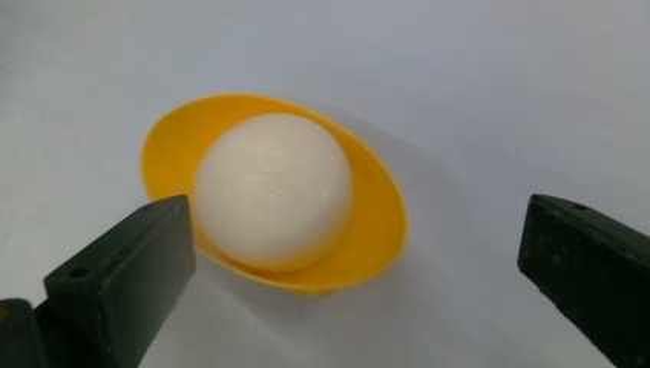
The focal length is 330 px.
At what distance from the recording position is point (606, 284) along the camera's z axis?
0.07m

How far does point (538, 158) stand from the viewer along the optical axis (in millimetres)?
182

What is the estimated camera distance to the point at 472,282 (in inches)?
6.42

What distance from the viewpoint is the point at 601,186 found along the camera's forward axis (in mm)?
171

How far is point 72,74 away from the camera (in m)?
0.27

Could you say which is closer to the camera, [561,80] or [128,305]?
[128,305]

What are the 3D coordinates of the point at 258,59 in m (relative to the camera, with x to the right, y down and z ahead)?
(-0.049, -0.092, 0.245)

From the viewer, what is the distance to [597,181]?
173mm

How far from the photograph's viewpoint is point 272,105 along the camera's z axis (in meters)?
0.16

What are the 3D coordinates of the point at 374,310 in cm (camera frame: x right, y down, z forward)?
(2.5, 6.3, 16.5)

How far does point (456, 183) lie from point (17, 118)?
12.74 inches

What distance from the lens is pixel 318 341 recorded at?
0.16 metres

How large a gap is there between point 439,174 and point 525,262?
105 millimetres

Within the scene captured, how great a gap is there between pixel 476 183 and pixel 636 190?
77 millimetres

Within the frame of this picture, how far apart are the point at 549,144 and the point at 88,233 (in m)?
0.28

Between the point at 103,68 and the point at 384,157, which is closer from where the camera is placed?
the point at 384,157

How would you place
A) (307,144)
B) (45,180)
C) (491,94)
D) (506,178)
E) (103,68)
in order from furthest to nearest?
(103,68)
(45,180)
(491,94)
(506,178)
(307,144)

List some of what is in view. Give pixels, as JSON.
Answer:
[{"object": "shallow glossy yellow bowl", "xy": [379, 223]}]
